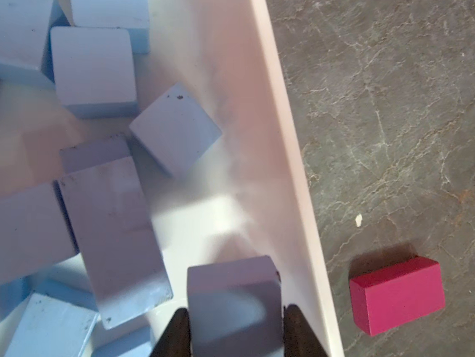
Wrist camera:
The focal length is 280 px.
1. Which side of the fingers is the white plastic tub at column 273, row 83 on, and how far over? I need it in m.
right: 0.013
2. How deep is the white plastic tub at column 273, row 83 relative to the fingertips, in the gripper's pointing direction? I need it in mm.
41
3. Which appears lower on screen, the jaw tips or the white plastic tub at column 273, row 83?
the jaw tips
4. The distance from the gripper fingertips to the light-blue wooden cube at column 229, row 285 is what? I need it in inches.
0.6
